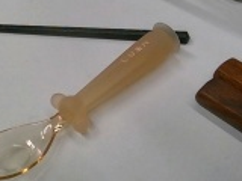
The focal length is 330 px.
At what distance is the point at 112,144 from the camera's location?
16.3cm

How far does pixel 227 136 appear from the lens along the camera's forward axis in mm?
159

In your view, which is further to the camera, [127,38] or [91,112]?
[127,38]

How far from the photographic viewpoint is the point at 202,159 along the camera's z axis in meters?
0.153

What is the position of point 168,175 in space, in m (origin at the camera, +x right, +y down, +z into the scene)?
(0.021, 0.037, 0.150)

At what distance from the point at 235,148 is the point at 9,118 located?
0.383 ft

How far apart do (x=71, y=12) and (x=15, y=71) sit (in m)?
0.065

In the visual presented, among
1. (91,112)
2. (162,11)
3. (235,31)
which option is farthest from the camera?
(162,11)

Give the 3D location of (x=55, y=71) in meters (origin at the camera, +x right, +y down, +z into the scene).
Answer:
(-0.041, -0.012, 0.201)

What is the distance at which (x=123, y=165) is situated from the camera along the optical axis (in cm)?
15.5

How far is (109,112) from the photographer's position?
176mm

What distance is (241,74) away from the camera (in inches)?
6.60

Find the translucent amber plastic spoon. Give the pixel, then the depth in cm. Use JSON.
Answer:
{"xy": [74, 112], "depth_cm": 17.0}

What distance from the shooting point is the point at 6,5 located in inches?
10.14

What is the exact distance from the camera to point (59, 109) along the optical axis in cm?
17.3

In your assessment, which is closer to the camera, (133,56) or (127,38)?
(133,56)

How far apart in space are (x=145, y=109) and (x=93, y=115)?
0.092 ft
